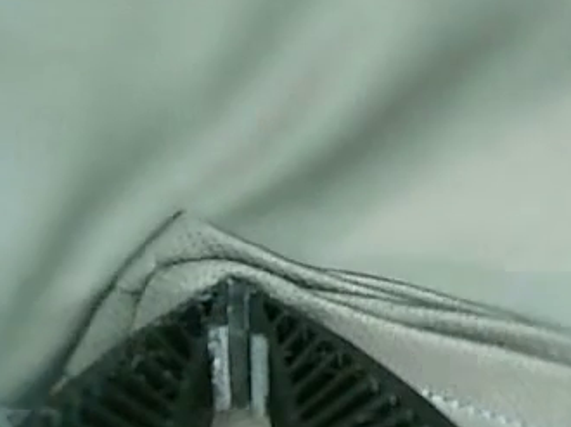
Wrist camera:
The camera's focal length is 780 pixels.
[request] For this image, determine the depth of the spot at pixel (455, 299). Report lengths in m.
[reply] 0.137 m
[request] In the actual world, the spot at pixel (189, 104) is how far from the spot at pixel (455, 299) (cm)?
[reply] 5.6 cm
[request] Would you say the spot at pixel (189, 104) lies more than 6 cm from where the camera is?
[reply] yes
